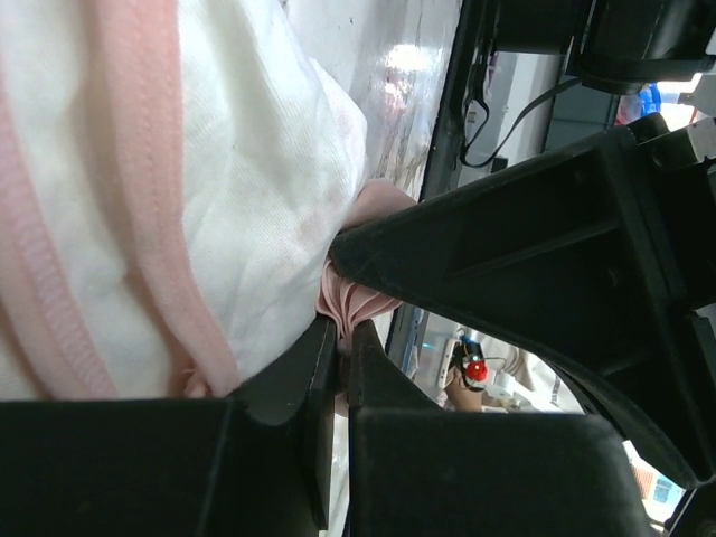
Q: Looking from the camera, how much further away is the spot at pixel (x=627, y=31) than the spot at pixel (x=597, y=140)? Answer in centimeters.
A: 17.1 cm.
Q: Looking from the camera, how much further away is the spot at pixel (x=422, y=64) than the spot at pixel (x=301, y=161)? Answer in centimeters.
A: 12.0 cm.
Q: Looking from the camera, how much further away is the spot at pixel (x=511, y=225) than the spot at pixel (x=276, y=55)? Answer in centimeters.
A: 4.2 cm.
